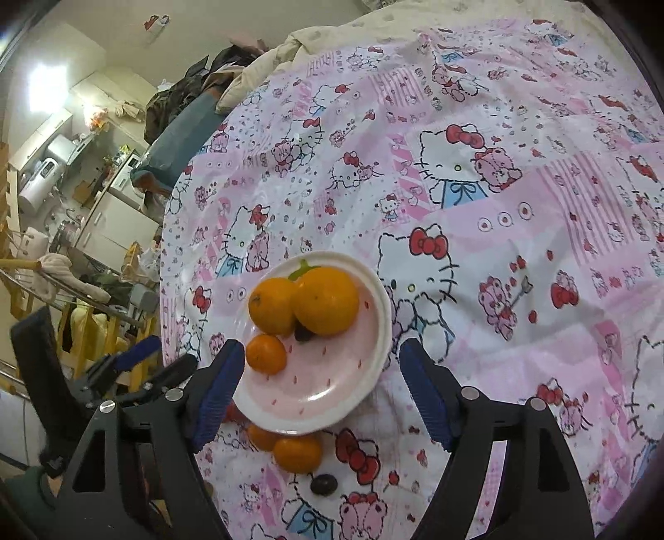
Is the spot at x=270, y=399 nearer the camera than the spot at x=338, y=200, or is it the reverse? The spot at x=270, y=399.
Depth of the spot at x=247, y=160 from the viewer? 438 mm.
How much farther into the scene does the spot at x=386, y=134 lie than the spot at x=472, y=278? 136 mm.
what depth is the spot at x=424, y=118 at 295 mm.
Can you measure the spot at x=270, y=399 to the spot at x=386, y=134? 374 mm.
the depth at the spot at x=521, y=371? 144 mm.
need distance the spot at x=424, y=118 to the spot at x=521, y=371 336 mm.
